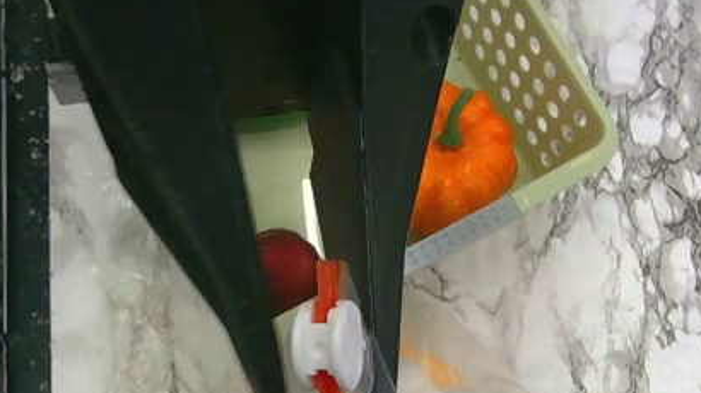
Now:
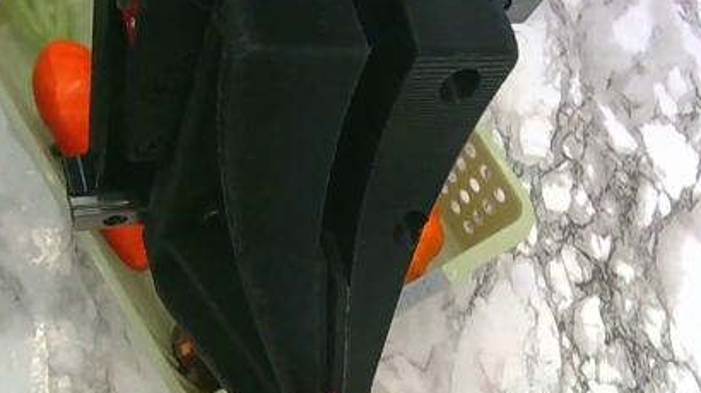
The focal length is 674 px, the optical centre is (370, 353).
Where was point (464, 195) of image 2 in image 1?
[541, 123]
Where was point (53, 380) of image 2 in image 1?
[114, 313]
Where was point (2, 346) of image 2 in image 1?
[65, 277]
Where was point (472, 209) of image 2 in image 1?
[551, 139]
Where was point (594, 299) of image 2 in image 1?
[684, 242]
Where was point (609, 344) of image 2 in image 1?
[700, 290]
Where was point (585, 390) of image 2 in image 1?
[670, 340]
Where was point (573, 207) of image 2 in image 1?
[665, 140]
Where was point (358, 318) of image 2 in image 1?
moved
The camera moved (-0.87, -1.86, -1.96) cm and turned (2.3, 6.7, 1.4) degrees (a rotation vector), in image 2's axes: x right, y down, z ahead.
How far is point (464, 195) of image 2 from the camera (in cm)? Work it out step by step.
In image 1: (541, 123)
Lens distortion: small
Without the rotation = (541, 123) rotated by (-2.3, -6.7, -1.4) degrees = (452, 154)
Shift in y = 154 - 195 = -41 px
Pixels from centre = 154 - 353 = -199 px
Depth = (focal length · move down - pixels from centre · move ahead) / shift = (674 · (-1.86) - (-199) · (-1.96)) / (-41) = (-1253.64 - 390.04) / (-41) = -1643.68 / (-41) = 40.1 cm
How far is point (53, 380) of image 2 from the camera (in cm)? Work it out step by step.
In image 1: (114, 313)
Lens distortion: small
Without the rotation = (114, 313) rotated by (-2.3, -6.7, -1.4) degrees = (19, 346)
Shift in x = 19 - 53 = -34 px
Pixels from centre = 19 - 370 = -351 px
Depth = (focal length · move right - pixels from centre · move ahead) / shift = (674 · (-0.87) - (-351) · (-1.96)) / (-34) = (-586.38 - 687.96) / (-34) = -1274.34 / (-34) = 37.5 cm
